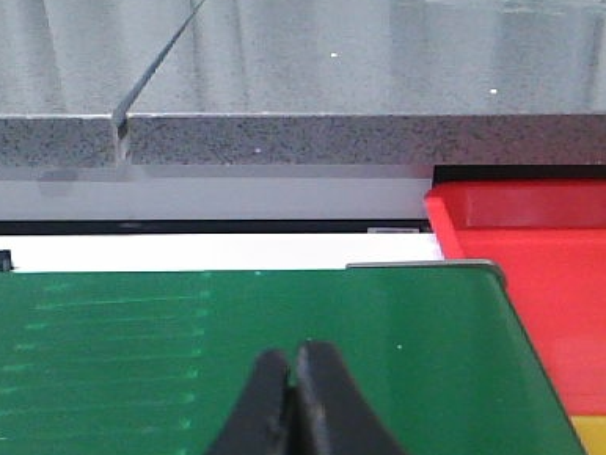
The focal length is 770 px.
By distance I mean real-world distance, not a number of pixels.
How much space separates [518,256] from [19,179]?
351 mm

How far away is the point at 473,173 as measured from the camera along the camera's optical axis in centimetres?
53.8

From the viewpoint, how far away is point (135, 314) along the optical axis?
34.2cm

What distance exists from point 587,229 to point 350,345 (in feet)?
0.98

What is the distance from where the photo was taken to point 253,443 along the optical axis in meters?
0.09

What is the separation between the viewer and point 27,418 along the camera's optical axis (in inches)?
11.19

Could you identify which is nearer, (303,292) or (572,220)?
(303,292)

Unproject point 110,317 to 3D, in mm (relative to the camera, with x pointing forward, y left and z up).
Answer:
(340, 85, -40)

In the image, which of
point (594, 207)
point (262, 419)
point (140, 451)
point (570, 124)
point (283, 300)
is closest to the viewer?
point (262, 419)

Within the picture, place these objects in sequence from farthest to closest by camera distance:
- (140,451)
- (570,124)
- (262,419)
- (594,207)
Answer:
(594,207) → (570,124) → (140,451) → (262,419)

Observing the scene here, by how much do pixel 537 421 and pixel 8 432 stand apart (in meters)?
0.19

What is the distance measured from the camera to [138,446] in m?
0.27

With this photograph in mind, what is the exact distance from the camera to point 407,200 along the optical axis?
0.55 m

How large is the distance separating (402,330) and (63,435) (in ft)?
0.46

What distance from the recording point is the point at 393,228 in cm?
56.6

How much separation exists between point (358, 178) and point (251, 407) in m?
0.45

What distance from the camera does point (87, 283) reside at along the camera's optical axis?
0.36m

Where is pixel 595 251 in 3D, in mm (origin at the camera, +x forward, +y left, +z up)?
(529, -199, -16)

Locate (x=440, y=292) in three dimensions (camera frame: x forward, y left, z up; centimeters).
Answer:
(35.7, -6.3, -3.0)

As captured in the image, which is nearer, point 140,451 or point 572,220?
point 140,451

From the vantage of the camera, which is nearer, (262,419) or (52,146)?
(262,419)

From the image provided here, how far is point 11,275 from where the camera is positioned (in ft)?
1.22

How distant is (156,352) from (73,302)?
2.29 inches
